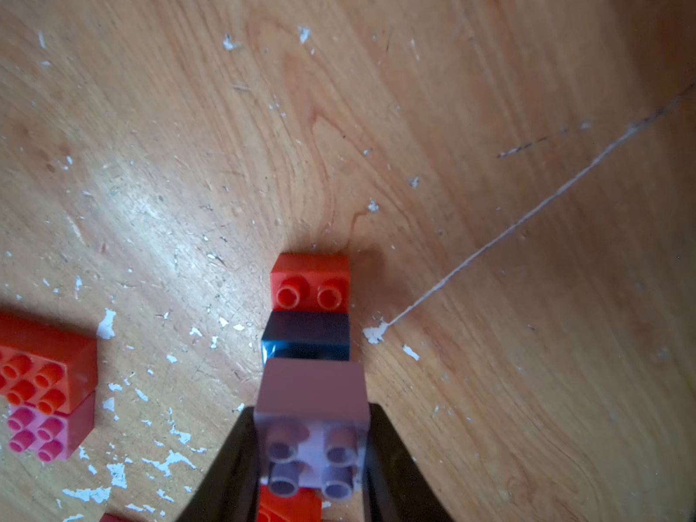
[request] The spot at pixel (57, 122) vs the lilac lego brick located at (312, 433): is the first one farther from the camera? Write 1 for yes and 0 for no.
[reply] 1
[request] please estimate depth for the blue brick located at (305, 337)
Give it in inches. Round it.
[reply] about 4 inches
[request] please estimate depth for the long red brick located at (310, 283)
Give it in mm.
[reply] about 116 millimetres
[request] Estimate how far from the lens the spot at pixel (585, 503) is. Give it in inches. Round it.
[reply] about 7 inches
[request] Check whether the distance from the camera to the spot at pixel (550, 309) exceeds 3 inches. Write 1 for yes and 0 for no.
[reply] 1
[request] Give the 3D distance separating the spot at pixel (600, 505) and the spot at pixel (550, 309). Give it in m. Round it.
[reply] about 0.13 metres
